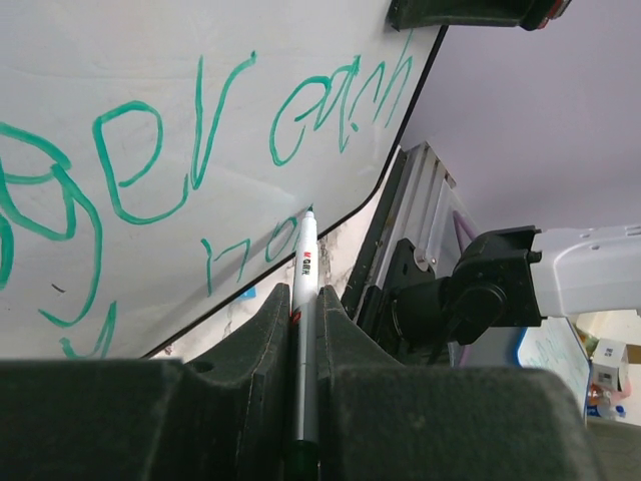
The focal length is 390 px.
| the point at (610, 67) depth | 45.2 cm |
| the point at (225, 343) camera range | 9.0 cm |
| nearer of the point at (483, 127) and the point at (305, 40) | the point at (305, 40) |
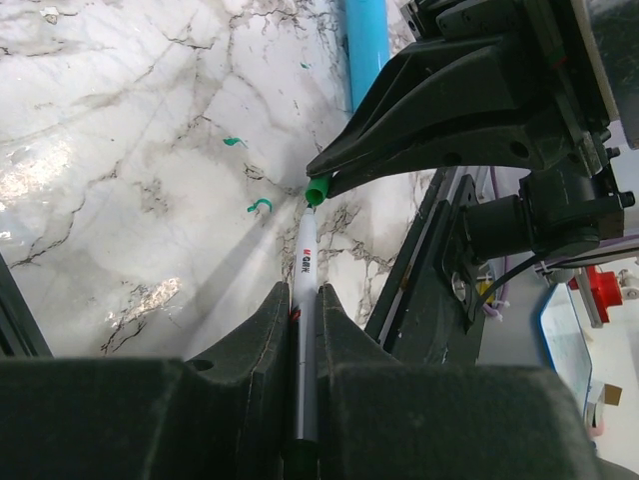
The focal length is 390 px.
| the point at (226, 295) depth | 17.8 cm |
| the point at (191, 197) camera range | 17.5 cm |
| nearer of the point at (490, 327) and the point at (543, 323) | the point at (490, 327) |
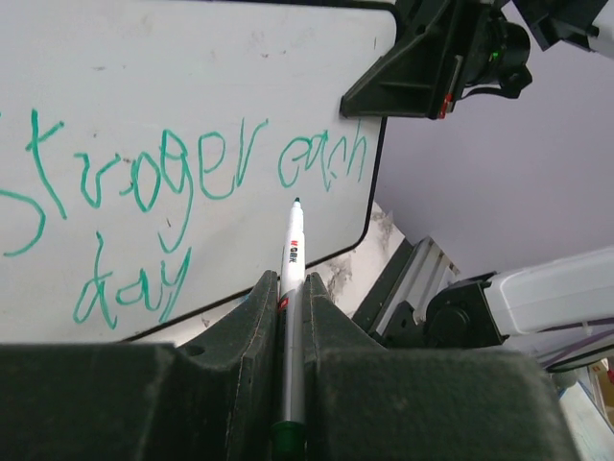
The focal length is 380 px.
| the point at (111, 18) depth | 17.4 cm |
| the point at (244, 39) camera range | 21.2 cm |
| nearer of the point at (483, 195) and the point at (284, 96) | the point at (284, 96) |
